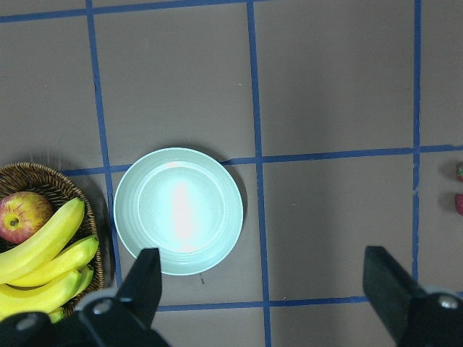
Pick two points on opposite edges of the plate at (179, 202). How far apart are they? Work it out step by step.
Real size ≈ 19.7 cm
Edges: (121, 178), (235, 242)
Apparent size = √((235 − 121)² + (242 − 178)²) = 131 px
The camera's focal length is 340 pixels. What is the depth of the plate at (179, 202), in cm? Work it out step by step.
Distance = focal length × real size ÷ apparent size = 340 × 19.7 ÷ 131 = 51.1 cm
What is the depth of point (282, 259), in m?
0.543
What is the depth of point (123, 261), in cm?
55.0
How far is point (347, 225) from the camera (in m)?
0.532
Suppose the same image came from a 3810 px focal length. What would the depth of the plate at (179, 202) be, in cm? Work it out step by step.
Distance = focal length × real size ÷ apparent size = 3810 × 19.7 ÷ 131 = 573.0 cm
